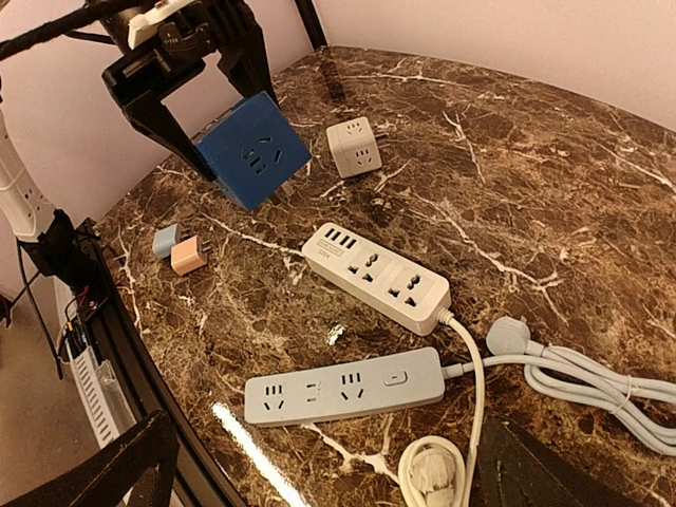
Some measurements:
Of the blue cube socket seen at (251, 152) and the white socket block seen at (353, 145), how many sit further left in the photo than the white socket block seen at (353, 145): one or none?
One
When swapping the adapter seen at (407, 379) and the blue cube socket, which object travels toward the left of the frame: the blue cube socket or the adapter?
The adapter
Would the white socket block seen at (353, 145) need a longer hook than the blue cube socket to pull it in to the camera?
Yes
